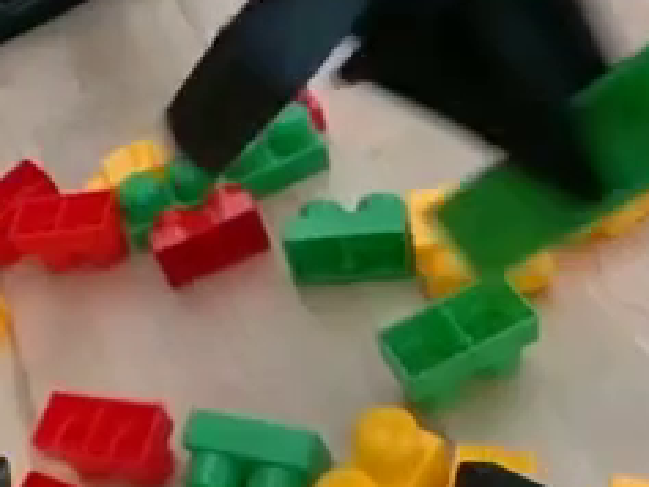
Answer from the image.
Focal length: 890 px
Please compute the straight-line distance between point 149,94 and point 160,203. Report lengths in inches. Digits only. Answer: 5.8
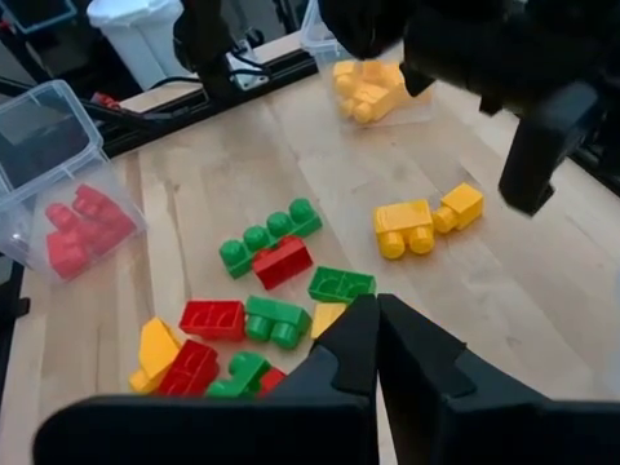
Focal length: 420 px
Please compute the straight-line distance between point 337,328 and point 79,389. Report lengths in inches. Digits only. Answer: 19.2
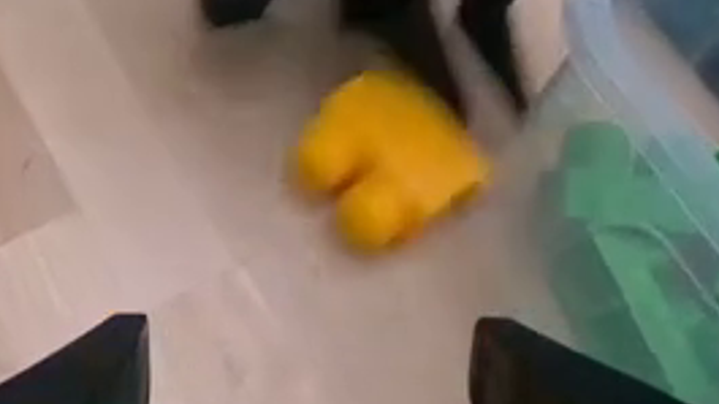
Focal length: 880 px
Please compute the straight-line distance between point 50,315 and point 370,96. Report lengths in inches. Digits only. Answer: 6.1
